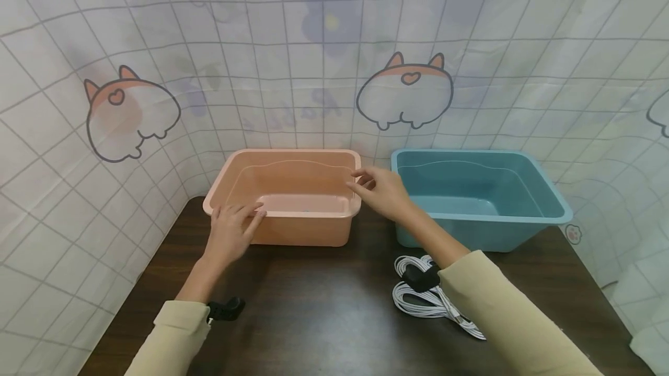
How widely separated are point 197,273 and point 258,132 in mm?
400

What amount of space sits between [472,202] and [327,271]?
471 millimetres

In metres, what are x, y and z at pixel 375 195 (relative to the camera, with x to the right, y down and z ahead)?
(0.062, 0.012, 0.406)

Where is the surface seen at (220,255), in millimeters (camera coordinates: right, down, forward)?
(-182, 119, 414)

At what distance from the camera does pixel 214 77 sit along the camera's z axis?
56.7cm

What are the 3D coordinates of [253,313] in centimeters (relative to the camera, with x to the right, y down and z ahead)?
(-16.6, 28.1, 52.4)

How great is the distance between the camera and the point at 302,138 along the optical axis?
65.8cm

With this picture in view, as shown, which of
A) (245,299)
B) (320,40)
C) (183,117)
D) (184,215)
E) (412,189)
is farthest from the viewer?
(412,189)

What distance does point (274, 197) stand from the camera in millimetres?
772

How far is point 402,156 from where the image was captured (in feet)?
2.178

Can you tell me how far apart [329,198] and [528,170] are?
484 mm

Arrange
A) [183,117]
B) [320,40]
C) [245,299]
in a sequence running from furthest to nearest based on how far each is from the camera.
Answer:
1. [183,117]
2. [245,299]
3. [320,40]

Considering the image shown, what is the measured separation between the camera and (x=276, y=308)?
53.2cm

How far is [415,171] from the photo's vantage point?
0.782 metres

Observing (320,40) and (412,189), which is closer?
(320,40)

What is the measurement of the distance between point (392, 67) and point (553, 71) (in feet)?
1.005

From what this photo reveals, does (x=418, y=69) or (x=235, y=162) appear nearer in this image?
(x=418, y=69)

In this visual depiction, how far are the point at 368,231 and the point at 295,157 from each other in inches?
11.39

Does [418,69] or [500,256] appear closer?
[418,69]

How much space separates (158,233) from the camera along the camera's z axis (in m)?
0.661

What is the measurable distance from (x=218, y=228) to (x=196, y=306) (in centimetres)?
13.4

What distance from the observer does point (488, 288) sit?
275mm

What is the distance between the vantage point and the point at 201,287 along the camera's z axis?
0.384 m
